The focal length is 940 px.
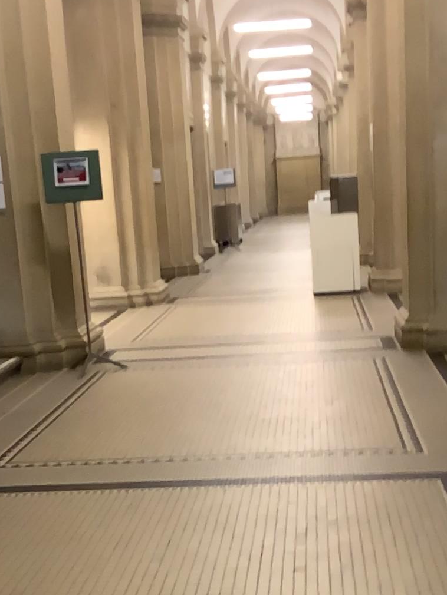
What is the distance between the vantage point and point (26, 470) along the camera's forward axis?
16.1ft

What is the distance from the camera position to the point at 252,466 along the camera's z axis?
4.81 m

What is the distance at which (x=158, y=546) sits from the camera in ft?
12.6

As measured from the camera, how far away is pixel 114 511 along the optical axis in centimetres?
430
